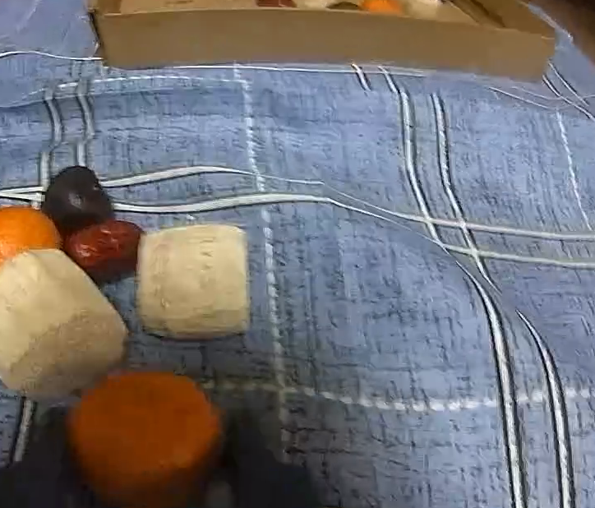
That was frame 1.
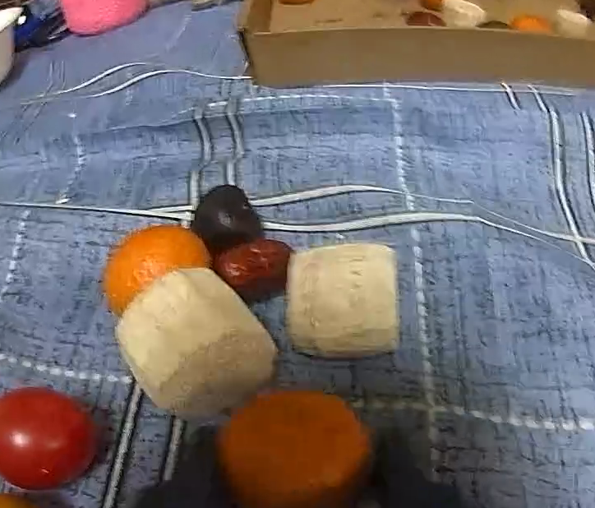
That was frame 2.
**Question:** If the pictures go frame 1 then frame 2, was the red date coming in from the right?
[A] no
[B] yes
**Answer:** A

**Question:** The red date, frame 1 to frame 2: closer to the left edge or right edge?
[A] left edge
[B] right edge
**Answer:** B

